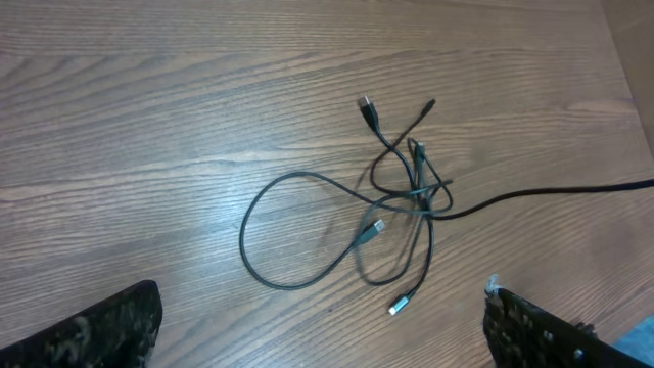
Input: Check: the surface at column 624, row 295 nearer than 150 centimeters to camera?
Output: Yes
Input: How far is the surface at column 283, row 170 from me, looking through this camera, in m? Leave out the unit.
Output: 0.393
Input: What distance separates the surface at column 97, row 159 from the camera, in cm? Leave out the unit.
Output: 32.1
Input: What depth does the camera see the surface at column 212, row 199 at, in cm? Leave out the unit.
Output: 35.6
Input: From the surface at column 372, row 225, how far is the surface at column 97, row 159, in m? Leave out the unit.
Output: 0.310
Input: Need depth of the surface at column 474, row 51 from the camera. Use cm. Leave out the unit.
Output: 56.2
